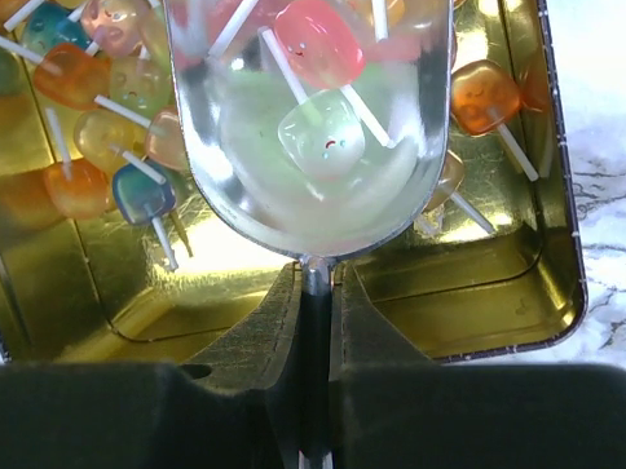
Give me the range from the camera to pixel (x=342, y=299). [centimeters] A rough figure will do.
That's 11 cm.

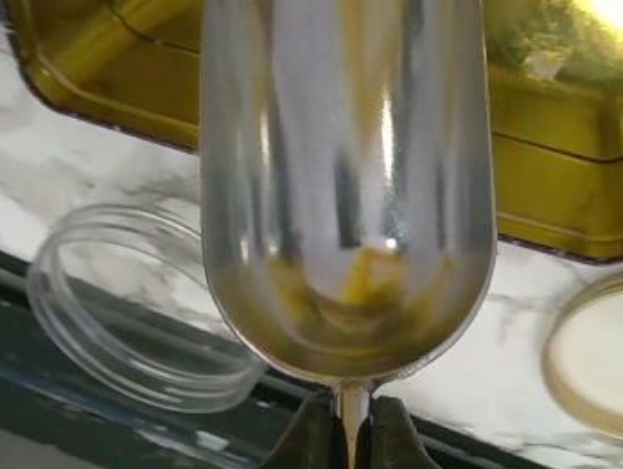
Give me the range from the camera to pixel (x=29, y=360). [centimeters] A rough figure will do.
That's 39 cm.

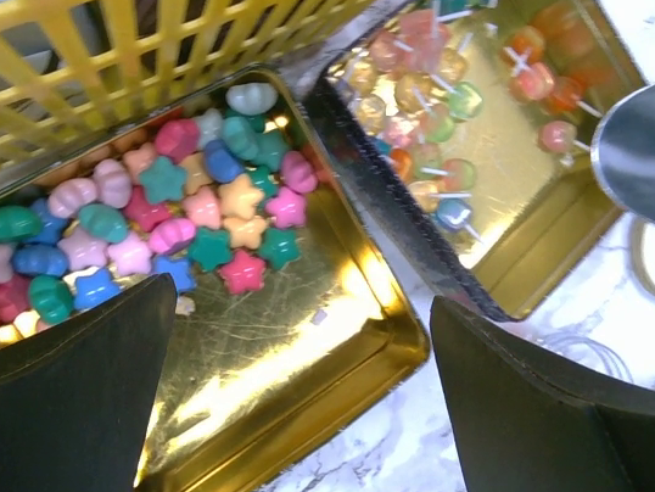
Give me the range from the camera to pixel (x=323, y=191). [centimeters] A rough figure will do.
That's 26 cm.

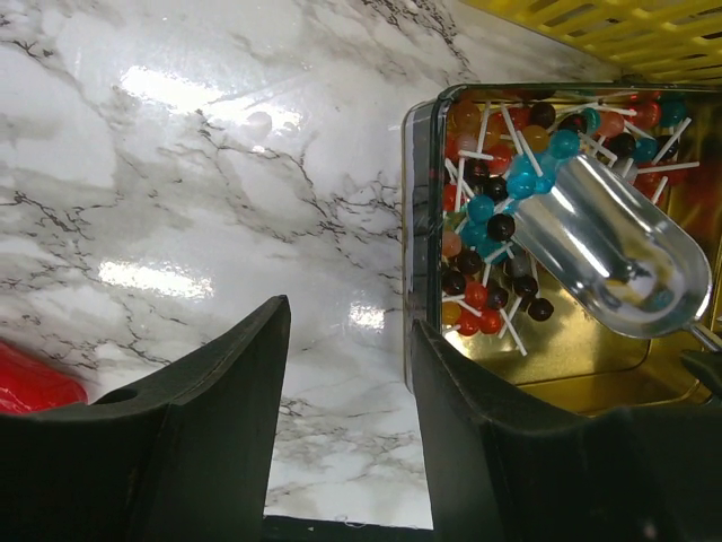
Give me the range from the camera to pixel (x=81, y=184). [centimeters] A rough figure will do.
That's 21 cm.

